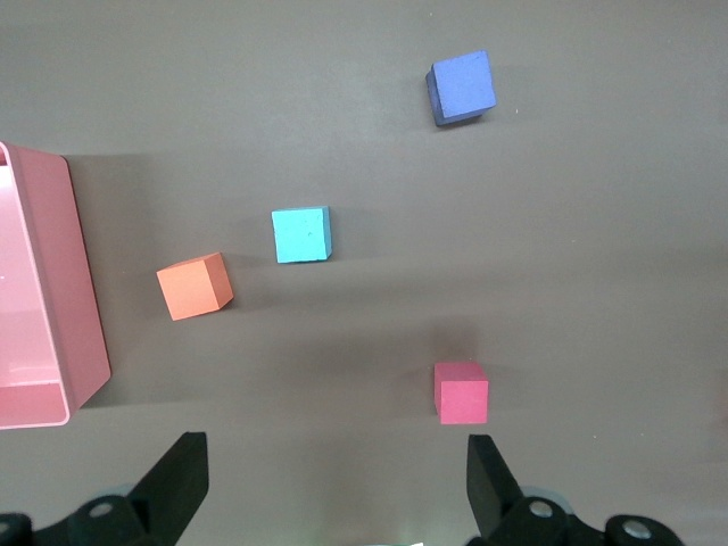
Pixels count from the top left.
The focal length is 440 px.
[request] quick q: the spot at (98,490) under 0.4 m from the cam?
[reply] No.
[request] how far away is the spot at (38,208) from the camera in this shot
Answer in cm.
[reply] About 48.5 cm.
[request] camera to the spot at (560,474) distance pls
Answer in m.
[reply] About 0.635 m.
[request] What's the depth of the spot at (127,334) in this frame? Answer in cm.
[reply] About 59.4 cm.
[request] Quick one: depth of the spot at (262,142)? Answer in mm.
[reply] About 543 mm.
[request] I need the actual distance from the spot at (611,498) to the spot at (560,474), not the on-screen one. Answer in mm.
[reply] About 89 mm.
